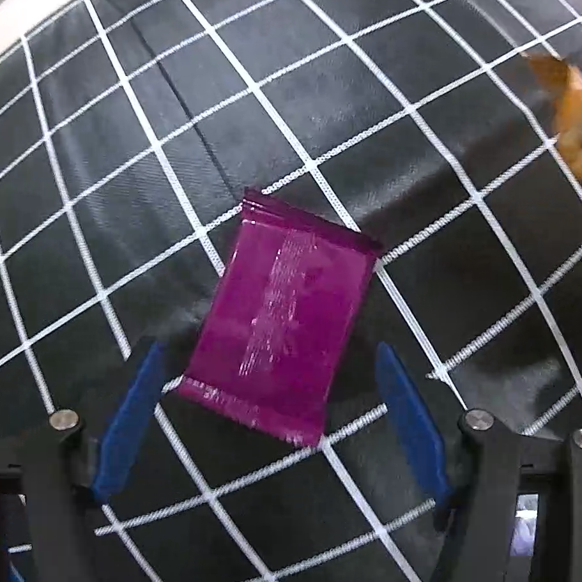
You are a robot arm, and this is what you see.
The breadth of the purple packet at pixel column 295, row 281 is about 2.0 in.
